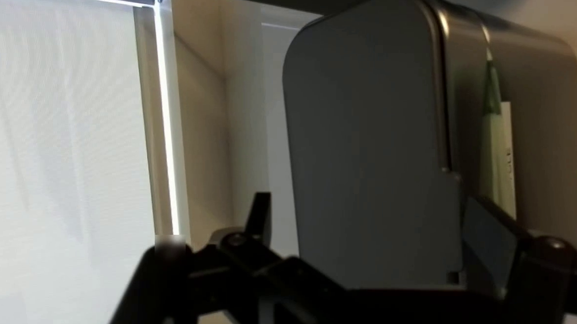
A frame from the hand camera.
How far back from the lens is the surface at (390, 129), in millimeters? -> Estimated at 194 millimeters.
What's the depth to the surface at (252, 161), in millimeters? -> About 751 millimeters.
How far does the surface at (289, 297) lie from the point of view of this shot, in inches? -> Maybe 3.3 inches.
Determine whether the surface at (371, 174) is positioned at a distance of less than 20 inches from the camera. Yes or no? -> Yes
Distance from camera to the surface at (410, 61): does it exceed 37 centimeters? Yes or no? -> No
